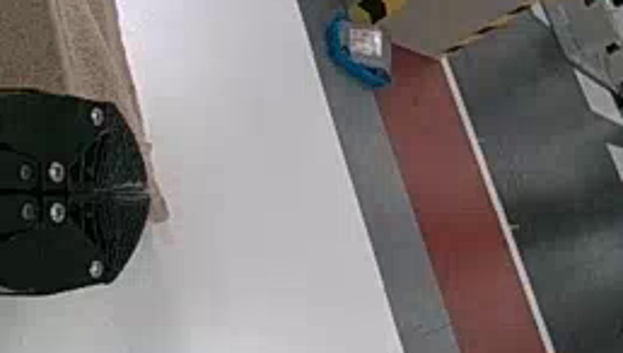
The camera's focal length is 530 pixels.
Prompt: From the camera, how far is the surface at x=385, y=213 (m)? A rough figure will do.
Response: 1.98 m or so.

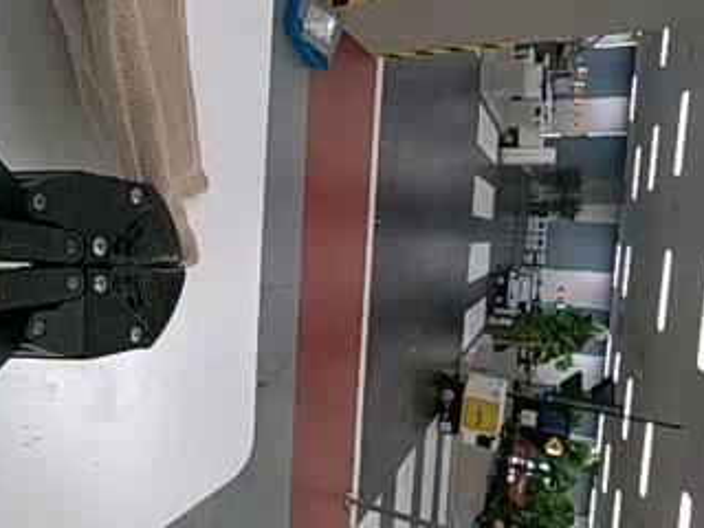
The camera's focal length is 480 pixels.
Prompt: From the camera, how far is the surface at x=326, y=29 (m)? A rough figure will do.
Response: 2.05 m or so.

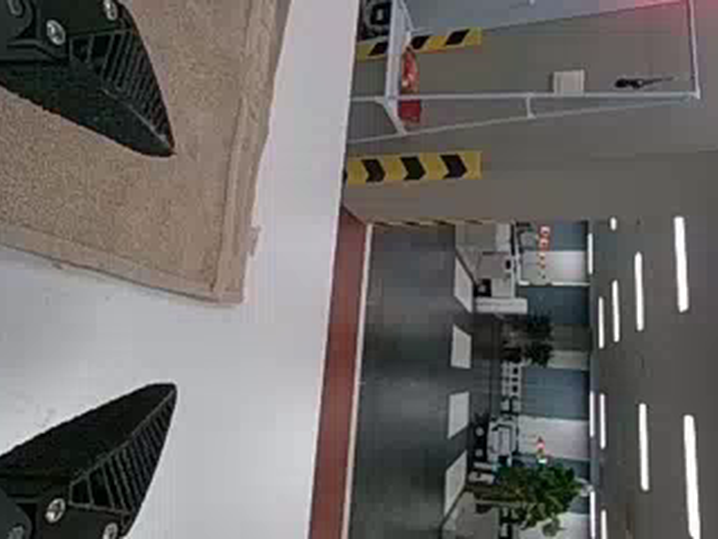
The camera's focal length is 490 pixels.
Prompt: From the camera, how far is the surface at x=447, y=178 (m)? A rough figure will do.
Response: 2.20 m or so.

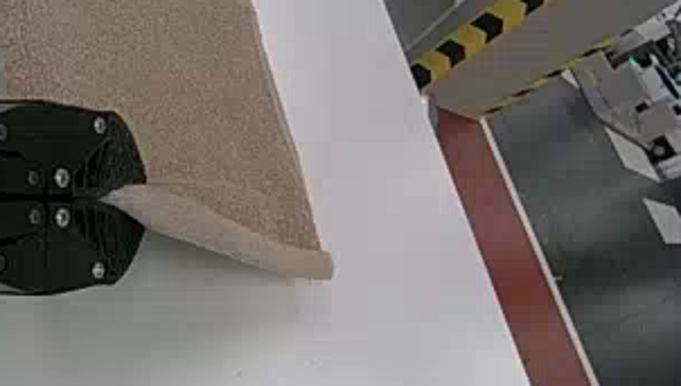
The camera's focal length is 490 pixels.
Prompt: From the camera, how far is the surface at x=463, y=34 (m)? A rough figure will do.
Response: 2.18 m or so.

